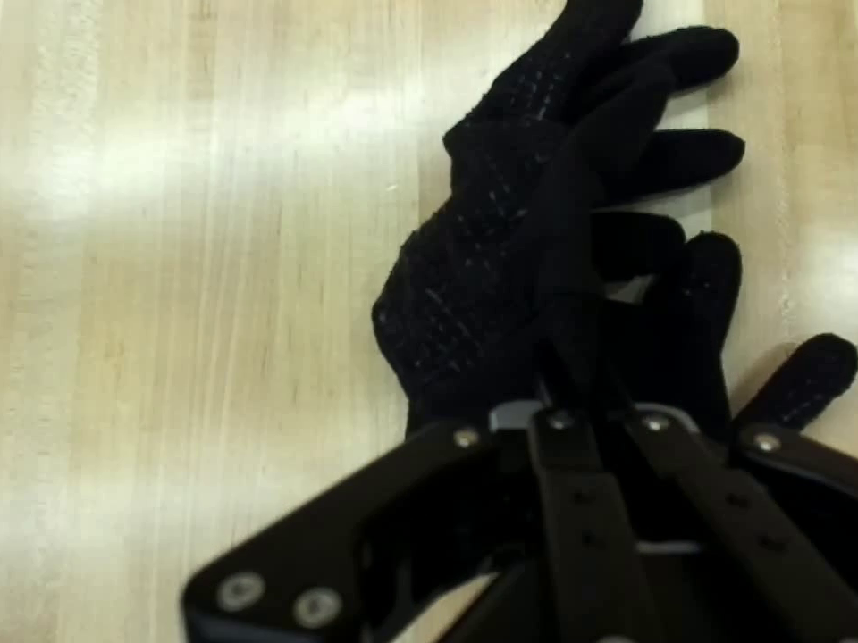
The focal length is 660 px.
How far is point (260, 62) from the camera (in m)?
0.26
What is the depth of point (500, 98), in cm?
21.5
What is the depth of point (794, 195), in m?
0.23
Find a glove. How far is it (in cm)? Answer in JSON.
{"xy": [558, 148], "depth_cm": 19.0}
